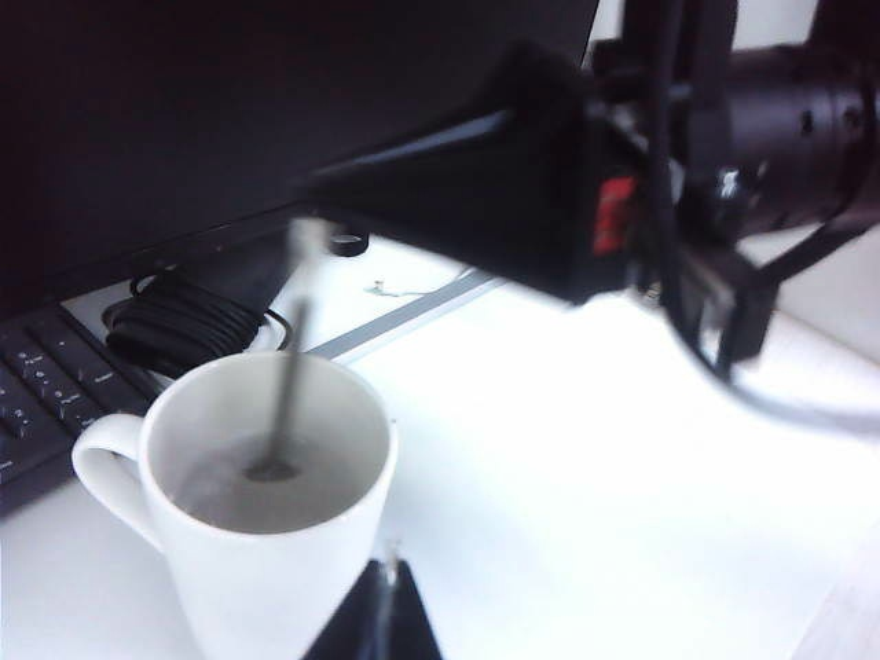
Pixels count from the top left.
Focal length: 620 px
**How much space is there between your fingertips and the cup at (257, 594)? Tell me briefly.**
Approximately 129 millimetres.

**How far should the end effector advance along its axis to be level with the keyboard at (62, 381)? Answer in a sentence.**
It's 202 millimetres.

**Would lining up on the keyboard at (62, 381) mean heading right? True or false?**
False.

